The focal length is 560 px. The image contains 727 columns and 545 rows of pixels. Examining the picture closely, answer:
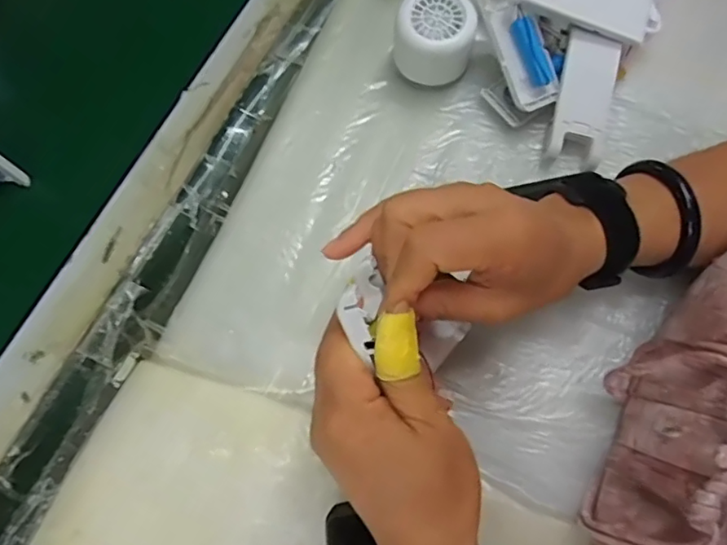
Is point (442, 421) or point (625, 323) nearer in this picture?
point (442, 421)

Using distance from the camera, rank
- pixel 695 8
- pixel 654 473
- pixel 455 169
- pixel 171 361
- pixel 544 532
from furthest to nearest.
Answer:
pixel 695 8, pixel 455 169, pixel 171 361, pixel 544 532, pixel 654 473

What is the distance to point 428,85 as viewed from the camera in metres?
0.42

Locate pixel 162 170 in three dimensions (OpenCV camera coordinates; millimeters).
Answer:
(-149, -76, 414)

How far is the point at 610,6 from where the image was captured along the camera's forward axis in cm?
39.3

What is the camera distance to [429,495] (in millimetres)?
241

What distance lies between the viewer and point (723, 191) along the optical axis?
33.1 cm

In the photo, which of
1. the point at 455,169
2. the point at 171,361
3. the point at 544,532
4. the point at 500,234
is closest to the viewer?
the point at 500,234

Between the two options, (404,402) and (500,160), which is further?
(500,160)

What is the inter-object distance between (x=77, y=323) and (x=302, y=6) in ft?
0.98

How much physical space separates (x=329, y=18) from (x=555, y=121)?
19.8 centimetres

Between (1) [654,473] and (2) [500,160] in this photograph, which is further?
(2) [500,160]

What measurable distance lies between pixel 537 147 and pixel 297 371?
234 mm

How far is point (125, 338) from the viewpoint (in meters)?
0.38

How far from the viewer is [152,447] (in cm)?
34.4

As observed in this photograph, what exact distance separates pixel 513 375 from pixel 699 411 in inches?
4.35

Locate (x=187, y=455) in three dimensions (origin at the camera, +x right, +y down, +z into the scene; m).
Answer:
(-0.104, 0.108, 0.342)

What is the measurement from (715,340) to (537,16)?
0.24 meters

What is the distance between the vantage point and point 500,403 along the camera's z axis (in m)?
0.35

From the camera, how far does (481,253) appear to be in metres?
0.24

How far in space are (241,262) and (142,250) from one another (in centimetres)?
7.1

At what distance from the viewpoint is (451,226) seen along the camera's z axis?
9.75 inches

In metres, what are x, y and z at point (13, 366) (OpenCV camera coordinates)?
(-0.229, 0.061, 0.375)
